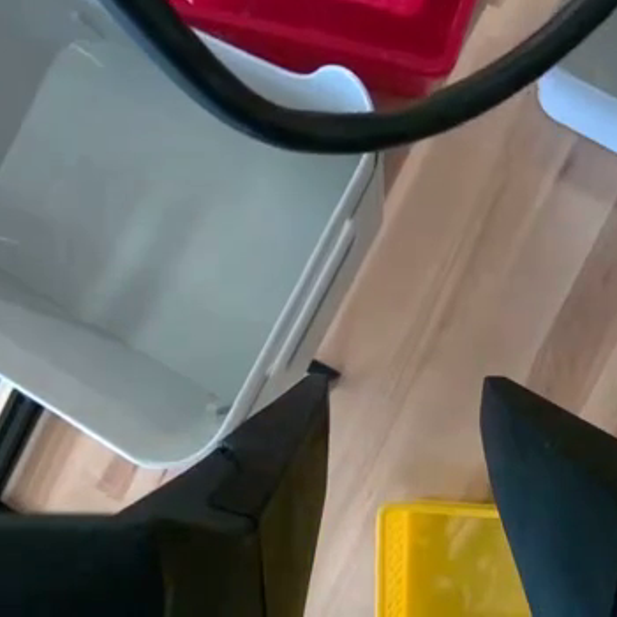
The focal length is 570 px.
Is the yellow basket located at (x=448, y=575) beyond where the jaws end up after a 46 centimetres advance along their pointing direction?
no
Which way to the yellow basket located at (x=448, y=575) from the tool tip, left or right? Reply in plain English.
To bring the tool in line with the yellow basket located at (x=448, y=575), nudge it right.
